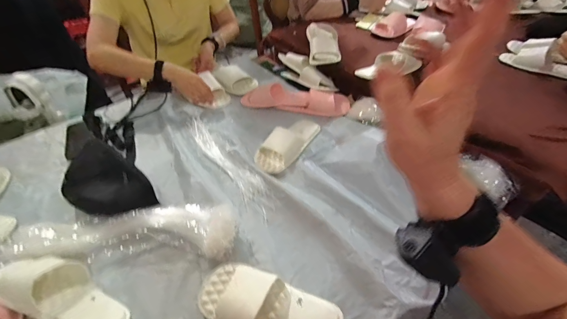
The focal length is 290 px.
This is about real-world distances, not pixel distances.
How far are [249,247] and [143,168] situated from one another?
35.2 centimetres

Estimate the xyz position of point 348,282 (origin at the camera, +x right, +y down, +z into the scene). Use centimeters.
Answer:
(11.4, 21.6, 50.9)

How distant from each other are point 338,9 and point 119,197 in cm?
108.0

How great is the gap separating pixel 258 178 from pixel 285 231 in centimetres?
14.4

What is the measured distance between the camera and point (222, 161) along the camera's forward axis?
0.720m

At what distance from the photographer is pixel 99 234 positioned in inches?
21.52

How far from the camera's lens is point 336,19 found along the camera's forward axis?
1.204 metres

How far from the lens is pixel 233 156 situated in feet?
2.375

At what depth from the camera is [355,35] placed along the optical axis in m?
1.076

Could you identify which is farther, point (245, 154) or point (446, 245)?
point (245, 154)

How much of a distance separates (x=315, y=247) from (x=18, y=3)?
5.330ft

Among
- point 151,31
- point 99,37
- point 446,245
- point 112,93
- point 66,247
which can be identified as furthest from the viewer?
point 112,93

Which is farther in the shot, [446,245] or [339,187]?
[339,187]

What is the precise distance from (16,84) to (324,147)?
96.3 cm

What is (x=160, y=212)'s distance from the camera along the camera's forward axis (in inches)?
22.26

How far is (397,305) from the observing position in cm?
46.7

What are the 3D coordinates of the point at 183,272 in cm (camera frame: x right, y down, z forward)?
(-18.3, 20.8, 53.0)

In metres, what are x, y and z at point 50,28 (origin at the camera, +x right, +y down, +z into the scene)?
(-1.132, -0.635, 1.403)

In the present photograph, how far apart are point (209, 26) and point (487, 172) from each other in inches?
40.20

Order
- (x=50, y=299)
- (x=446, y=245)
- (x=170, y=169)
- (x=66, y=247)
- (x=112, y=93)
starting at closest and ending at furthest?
(x=446, y=245)
(x=50, y=299)
(x=66, y=247)
(x=170, y=169)
(x=112, y=93)

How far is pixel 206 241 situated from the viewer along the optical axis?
0.527m

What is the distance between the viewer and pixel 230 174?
2.256 feet
